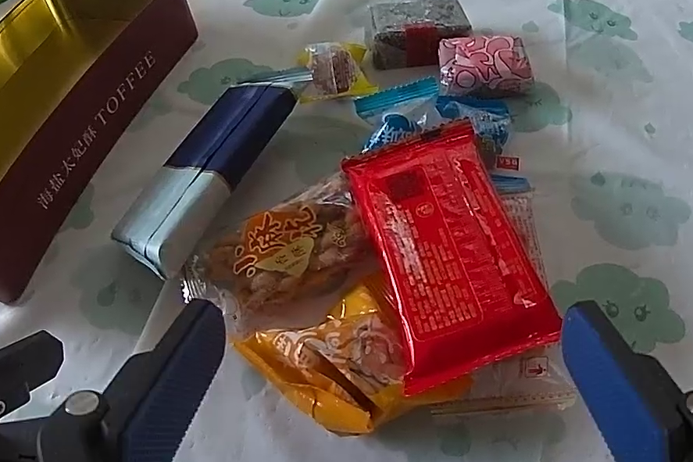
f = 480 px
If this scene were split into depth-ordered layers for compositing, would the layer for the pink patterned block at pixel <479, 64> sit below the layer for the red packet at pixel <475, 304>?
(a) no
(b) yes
(b) yes
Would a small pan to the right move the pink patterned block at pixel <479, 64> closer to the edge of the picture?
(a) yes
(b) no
(b) no
